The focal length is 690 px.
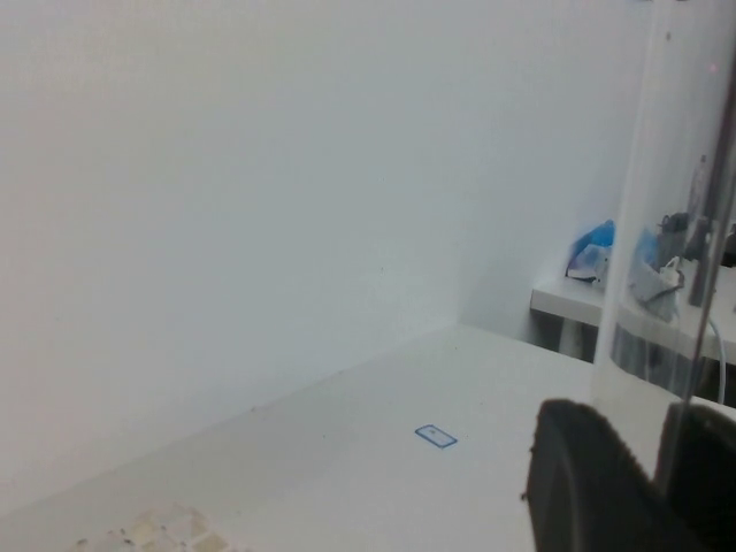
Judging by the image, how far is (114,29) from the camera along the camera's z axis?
0.52 metres

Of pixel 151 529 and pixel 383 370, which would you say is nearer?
pixel 151 529

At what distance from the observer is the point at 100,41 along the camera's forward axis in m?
0.52

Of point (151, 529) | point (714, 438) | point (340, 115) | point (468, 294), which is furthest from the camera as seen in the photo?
point (468, 294)

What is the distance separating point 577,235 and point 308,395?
69.9cm

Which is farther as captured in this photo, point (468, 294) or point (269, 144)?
point (468, 294)

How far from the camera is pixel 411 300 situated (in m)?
0.93

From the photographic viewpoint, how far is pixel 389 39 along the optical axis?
0.76m

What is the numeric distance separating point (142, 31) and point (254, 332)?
1.013 ft

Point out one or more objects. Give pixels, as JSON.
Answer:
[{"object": "tube", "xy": [644, 289]}]

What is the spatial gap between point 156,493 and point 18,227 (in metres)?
0.24

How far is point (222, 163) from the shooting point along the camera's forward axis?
63.1 cm

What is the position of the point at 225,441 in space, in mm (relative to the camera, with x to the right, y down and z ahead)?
(-132, 153, 685)

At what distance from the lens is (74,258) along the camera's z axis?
1.794 feet

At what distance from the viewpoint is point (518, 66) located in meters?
0.97

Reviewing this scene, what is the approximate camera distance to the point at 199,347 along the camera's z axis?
66.7 centimetres

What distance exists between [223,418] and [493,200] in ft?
1.72

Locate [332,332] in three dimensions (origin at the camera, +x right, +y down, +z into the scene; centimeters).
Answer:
(-3.3, 5.6, 82.0)
